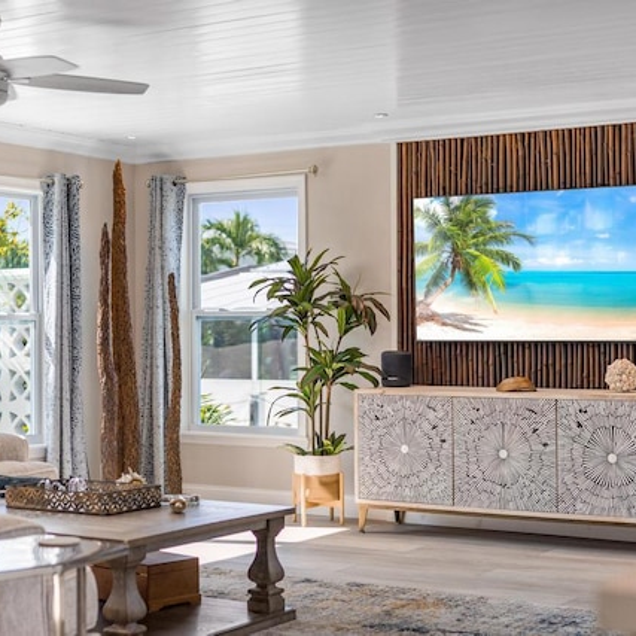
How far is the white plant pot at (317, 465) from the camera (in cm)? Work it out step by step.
Edges: (293, 465), (341, 465)
Real size ~ 29.9 cm
Apparent size = 341 - 293 = 48 px
Focal length ~ 1210 px
Depth = focal length * real size / apparent size = 1210 * 29.9 / 48 = 753.7 cm
